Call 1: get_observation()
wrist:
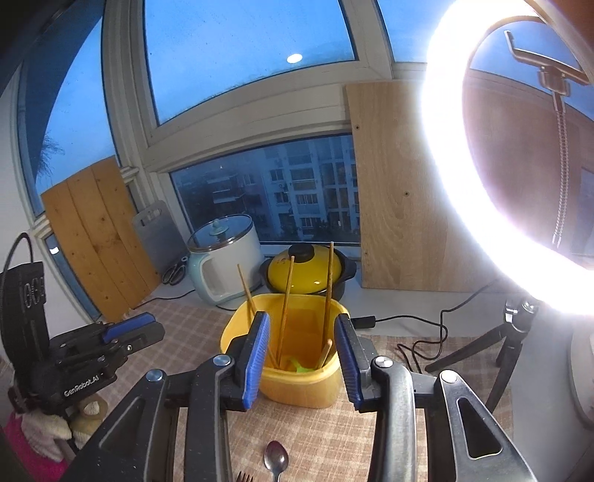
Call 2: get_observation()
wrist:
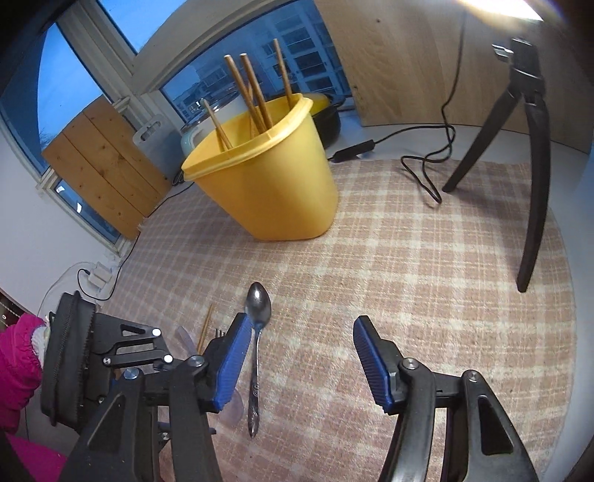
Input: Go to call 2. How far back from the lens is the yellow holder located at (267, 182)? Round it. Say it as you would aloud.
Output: Nineteen centimetres.
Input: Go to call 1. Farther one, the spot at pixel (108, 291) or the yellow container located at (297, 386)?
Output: The spot at pixel (108, 291).
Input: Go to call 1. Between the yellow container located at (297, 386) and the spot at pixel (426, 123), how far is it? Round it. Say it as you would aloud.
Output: Forty-three centimetres.
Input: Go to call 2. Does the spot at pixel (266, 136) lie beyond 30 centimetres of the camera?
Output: No.
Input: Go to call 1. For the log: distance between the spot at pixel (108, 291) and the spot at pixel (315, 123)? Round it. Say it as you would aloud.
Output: Sixty-eight centimetres.
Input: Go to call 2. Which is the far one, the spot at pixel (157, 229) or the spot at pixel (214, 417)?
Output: The spot at pixel (157, 229).
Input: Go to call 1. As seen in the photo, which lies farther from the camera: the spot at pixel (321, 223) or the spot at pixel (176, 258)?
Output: The spot at pixel (176, 258).
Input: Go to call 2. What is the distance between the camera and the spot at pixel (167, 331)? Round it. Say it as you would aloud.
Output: Twenty-nine centimetres.
